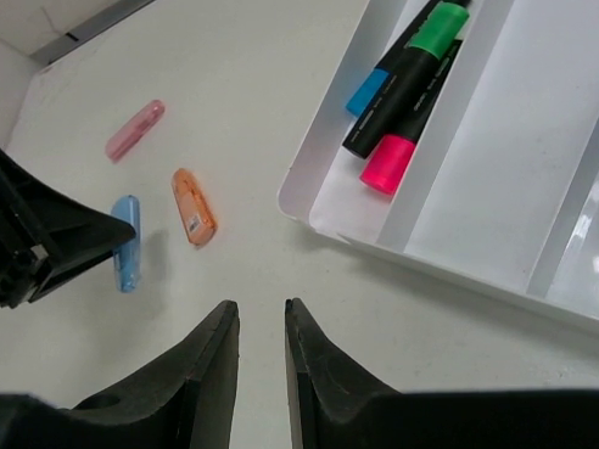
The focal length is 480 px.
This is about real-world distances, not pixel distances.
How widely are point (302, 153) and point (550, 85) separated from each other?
0.147 m

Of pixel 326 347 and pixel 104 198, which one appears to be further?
pixel 104 198

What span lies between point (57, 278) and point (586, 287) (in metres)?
0.321

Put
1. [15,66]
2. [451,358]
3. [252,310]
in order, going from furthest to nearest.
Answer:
1. [15,66]
2. [252,310]
3. [451,358]

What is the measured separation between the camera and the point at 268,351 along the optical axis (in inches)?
12.58

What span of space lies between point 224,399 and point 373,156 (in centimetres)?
23.3

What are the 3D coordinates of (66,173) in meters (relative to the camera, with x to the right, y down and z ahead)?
(-0.291, -0.064, 0.589)

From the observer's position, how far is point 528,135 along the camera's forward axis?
26.9 cm

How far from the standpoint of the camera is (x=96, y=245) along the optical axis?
33.4cm

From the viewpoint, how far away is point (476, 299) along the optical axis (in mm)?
256

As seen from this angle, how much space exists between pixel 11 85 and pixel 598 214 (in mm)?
843

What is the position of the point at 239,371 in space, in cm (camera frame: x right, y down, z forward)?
(-4.2, 10.2, 32.6)

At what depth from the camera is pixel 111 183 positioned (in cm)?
51.6

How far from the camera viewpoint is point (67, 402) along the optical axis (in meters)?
0.425

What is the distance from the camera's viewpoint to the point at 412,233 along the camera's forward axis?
28.7 cm

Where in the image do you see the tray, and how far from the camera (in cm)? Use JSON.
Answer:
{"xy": [496, 158], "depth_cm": 27.5}

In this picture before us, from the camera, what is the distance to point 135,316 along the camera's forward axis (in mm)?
412

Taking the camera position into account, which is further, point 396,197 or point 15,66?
point 15,66
